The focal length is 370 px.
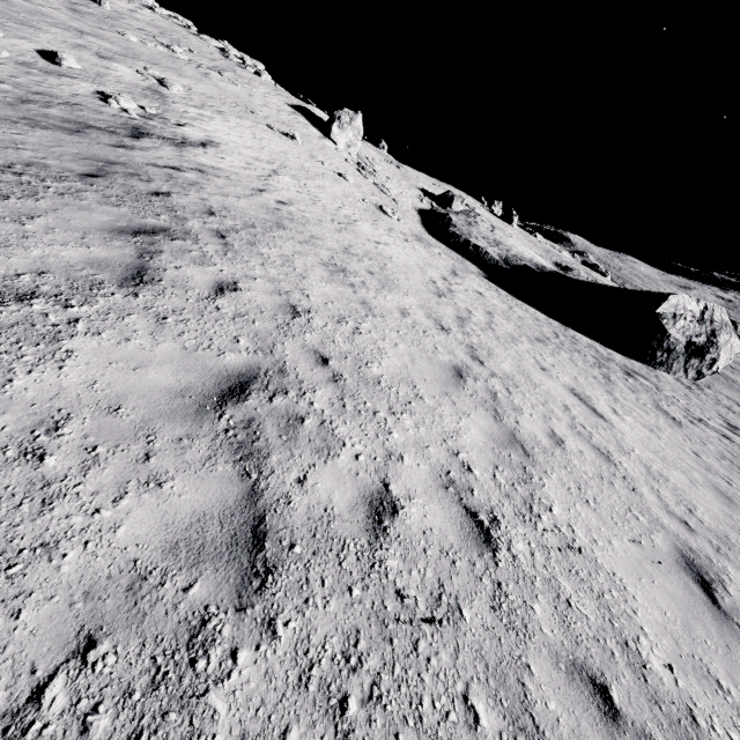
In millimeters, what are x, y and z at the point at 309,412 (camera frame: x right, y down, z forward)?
(-665, 462, 4051)

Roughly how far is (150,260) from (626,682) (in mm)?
7064

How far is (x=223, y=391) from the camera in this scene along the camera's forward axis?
12.5 ft

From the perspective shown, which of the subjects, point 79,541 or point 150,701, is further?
point 79,541

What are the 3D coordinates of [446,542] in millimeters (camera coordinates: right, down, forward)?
(687, 1544, 3305)

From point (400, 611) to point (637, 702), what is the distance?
1.91 m

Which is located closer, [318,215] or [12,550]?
[12,550]

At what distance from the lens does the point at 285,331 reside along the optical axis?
208 inches

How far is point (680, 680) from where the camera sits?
3.06m

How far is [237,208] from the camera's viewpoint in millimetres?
9586

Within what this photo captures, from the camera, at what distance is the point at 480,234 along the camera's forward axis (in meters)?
30.7

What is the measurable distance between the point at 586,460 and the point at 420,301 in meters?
5.67

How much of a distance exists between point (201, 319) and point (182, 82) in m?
25.2

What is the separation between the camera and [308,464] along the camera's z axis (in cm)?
345

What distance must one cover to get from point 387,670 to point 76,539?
209 cm

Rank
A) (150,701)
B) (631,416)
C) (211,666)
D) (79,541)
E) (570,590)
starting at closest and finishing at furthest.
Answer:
(150,701) < (211,666) < (79,541) < (570,590) < (631,416)

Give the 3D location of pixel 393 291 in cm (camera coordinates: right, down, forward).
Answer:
(62, -203, 960)

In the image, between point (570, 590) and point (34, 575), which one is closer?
point (34, 575)

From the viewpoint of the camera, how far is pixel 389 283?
10.1 meters

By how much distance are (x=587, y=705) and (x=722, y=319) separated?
109ft

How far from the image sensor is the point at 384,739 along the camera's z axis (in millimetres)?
2049

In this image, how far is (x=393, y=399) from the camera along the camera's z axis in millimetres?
4961

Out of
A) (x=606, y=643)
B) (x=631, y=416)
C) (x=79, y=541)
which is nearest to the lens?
(x=79, y=541)
